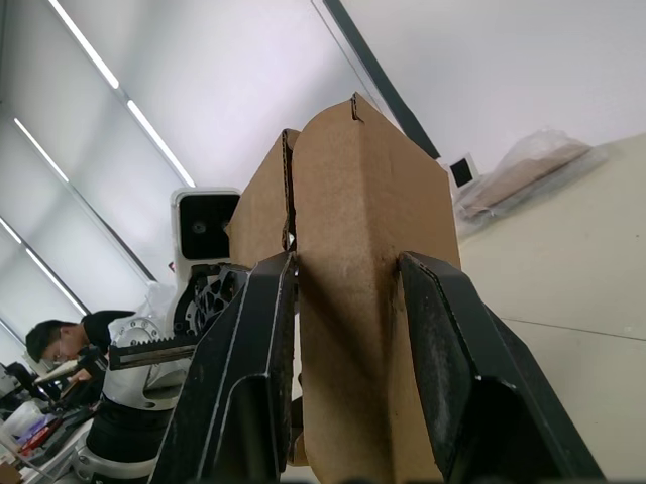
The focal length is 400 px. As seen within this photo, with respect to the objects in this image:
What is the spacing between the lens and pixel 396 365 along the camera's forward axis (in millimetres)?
89

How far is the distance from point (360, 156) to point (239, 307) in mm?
51

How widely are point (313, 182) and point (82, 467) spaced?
0.311 meters

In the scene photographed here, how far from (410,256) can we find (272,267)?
0.032 metres

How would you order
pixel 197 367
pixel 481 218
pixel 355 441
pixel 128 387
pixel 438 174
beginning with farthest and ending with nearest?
pixel 481 218, pixel 128 387, pixel 438 174, pixel 355 441, pixel 197 367

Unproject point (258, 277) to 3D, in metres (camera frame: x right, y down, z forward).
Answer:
(-0.012, 0.008, 0.077)

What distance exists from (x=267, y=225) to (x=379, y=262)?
0.173ft

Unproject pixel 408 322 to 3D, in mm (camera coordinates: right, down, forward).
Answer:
(20, 19, 88)

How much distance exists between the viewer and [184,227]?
0.765 feet

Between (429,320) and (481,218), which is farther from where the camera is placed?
(481,218)

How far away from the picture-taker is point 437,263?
8.5 centimetres

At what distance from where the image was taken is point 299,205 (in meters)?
0.111

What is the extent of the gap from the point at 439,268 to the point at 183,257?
18.5 cm

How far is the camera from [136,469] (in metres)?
0.299

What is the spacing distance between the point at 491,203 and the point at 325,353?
59.4 centimetres

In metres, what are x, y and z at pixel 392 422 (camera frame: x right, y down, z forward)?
(0.015, 0.040, 0.084)

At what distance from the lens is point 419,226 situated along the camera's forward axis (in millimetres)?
123

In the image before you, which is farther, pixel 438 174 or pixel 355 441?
pixel 438 174

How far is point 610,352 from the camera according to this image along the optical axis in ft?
0.940

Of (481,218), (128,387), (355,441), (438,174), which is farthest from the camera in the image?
(481,218)

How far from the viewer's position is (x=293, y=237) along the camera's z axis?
120 millimetres

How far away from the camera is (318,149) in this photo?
0.363 ft

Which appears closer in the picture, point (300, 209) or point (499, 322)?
point (499, 322)
